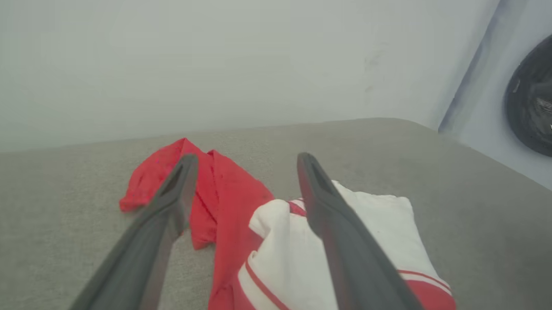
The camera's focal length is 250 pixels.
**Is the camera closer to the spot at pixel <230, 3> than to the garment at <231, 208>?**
no

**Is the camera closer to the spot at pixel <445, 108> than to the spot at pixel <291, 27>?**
no

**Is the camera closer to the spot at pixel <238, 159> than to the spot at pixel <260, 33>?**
yes

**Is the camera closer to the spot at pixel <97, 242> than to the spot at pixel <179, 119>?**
yes

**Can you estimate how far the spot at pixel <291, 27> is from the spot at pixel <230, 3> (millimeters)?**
approximately 167 millimetres

